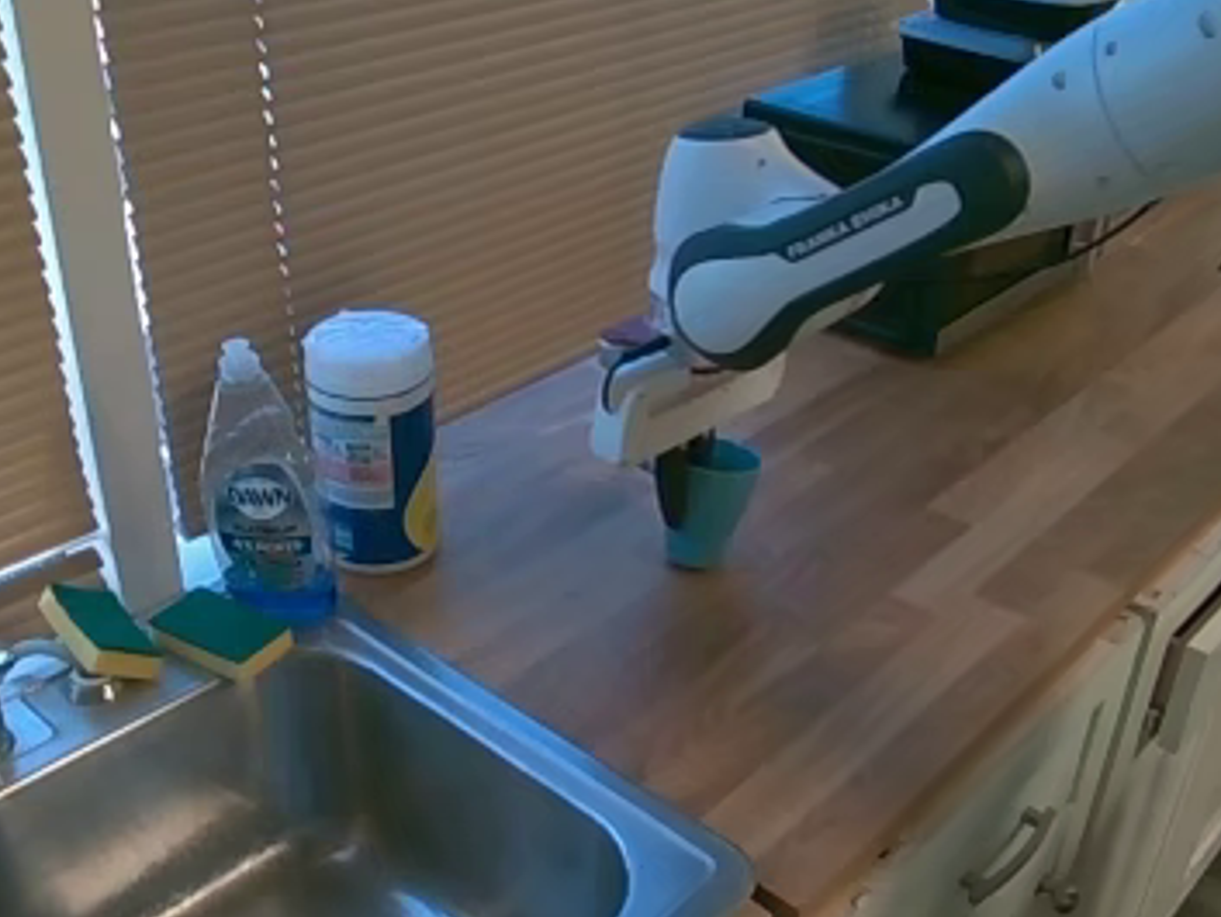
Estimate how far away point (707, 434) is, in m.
1.15
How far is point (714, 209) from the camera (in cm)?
99.8
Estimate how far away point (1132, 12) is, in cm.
75.7
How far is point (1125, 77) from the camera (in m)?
0.75
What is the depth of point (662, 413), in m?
1.08
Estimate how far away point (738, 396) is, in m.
1.14
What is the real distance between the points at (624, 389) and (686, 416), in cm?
8.0
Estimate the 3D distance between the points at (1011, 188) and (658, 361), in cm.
33.7
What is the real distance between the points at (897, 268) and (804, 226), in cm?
6.3
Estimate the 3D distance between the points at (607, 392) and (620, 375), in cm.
1.7
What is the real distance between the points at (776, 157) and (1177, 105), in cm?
29.6
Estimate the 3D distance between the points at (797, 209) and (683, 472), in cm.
27.0
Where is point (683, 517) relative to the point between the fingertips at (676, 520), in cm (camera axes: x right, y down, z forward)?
0.4, -0.3, -1.6
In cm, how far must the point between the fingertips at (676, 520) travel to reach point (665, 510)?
1.8
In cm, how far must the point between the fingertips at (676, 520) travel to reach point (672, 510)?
2.2
